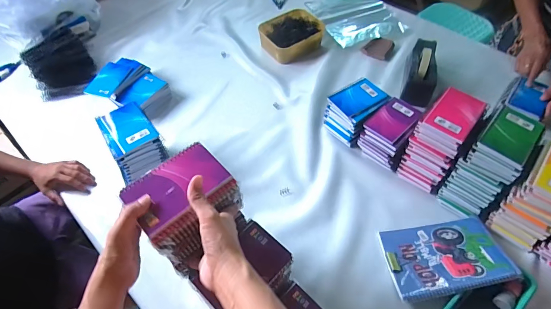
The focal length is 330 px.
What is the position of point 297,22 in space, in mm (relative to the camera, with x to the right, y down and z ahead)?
(78, -467, 1180)

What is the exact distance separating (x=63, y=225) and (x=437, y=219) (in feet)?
3.481

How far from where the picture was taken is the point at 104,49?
1220 mm

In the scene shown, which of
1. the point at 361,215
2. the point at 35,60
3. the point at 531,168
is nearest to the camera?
the point at 531,168

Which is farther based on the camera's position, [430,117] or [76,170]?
[76,170]

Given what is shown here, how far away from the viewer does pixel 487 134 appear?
26.67 inches

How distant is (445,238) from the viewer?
0.746m

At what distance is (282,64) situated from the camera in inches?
45.83

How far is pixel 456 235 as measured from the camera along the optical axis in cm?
74.5

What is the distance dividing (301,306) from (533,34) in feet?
3.370

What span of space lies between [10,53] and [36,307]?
1068 mm

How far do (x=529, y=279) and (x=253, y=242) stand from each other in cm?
55.6

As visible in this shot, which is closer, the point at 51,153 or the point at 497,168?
the point at 497,168

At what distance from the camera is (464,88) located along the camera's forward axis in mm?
1075

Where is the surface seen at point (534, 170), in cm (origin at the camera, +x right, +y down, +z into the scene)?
(48.4, 3.0, 63.7)

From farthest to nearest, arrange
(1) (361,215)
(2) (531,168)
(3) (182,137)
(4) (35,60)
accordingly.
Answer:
1. (4) (35,60)
2. (3) (182,137)
3. (1) (361,215)
4. (2) (531,168)

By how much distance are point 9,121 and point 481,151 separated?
1330 mm

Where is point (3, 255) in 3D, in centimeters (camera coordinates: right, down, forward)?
(-61.1, 22.7, 74.3)

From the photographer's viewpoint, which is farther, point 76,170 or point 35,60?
point 35,60

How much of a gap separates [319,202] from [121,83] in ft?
2.266

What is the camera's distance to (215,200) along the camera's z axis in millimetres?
450

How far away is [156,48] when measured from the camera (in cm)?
123.7

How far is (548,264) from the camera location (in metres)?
0.710
